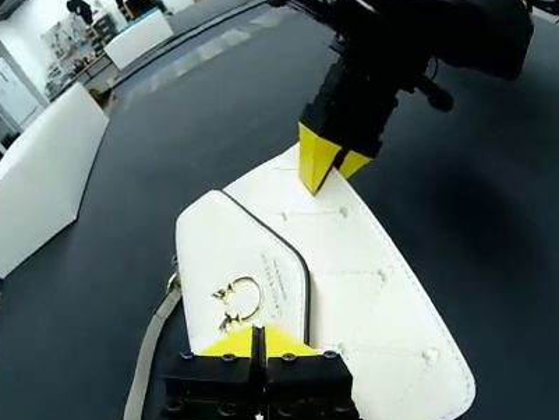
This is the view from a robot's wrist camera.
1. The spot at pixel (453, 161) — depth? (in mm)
240
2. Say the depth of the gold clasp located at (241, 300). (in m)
0.155
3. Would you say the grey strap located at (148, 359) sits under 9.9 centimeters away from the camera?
No
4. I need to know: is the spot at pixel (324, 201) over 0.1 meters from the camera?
Yes
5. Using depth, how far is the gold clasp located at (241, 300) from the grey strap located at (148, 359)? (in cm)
13.6
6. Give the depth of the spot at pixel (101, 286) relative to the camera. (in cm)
29.3
